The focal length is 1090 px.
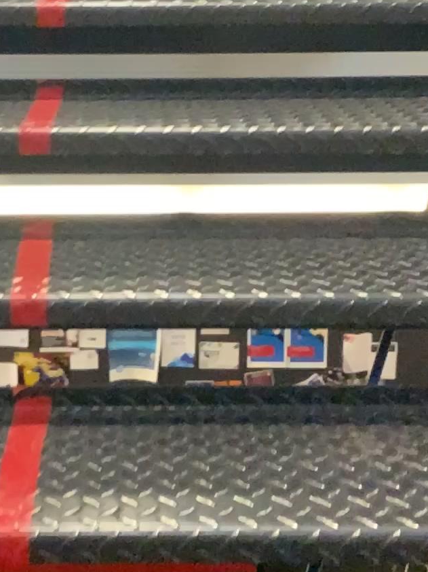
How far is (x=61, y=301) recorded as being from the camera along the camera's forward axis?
1.43m

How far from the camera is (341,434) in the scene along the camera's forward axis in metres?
1.43

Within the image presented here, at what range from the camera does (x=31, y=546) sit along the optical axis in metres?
1.21

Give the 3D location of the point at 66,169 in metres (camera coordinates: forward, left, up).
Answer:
(1.77, 0.24, 0.19)

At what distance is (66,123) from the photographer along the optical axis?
1.70 metres

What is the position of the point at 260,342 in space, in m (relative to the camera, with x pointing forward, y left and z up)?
(1.47, -0.06, -0.07)

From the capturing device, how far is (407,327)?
1.47 metres

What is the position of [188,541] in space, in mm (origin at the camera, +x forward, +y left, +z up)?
(1216, 29, -279)

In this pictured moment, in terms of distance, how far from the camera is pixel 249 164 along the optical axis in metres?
1.74

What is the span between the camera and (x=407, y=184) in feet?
5.93

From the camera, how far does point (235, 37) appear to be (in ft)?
6.66

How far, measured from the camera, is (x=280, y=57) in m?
2.00
